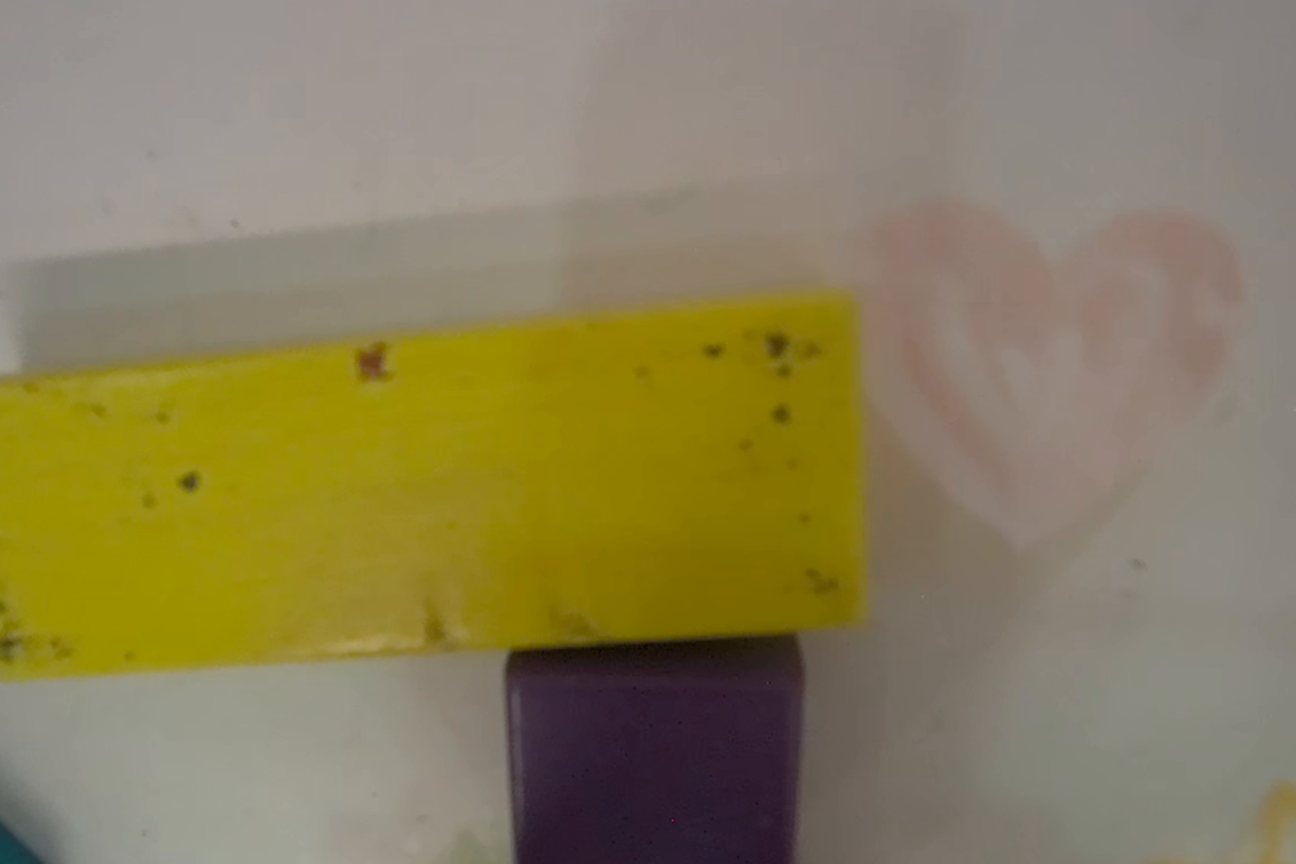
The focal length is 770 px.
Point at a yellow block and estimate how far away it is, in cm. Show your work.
Pixel: (592, 480)
Edge pixels: (376, 339), (405, 652)
Size in the image = √((405 − 376)² + (652 − 339)²) = 314 px
Real size ≈ 2.9 cm
Depth = focal length × real size / size in the image = 770 × 2.9 / 314 = 7.1 cm
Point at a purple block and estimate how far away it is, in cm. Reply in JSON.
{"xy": [653, 732], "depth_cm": 7.6}
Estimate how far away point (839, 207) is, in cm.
7.6
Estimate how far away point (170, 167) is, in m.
0.080
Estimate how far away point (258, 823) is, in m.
0.101
